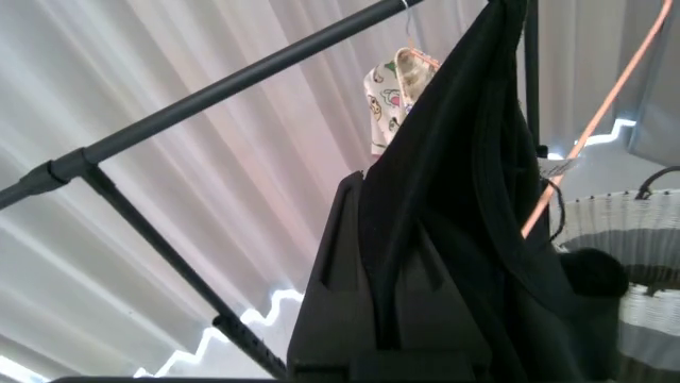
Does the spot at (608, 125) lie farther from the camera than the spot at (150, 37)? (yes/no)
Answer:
Yes
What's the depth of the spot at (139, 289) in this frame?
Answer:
The camera is 1.35 m from the spot at (139, 289).
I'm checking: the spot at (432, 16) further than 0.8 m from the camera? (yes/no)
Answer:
Yes
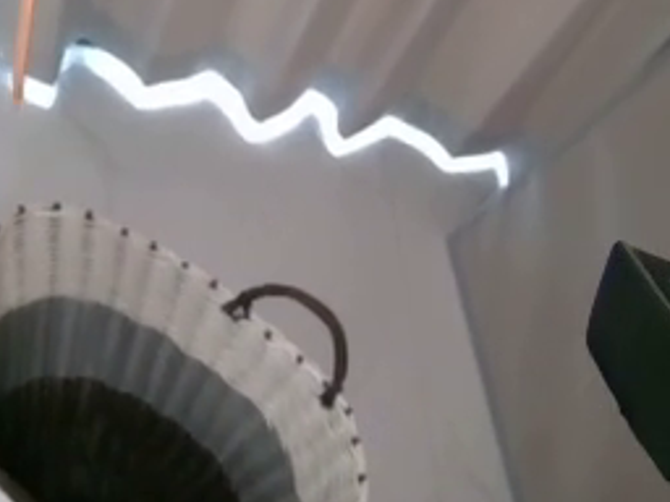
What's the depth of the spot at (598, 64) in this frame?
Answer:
The camera is 1.49 m from the spot at (598, 64).
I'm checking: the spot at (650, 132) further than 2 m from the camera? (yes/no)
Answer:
No
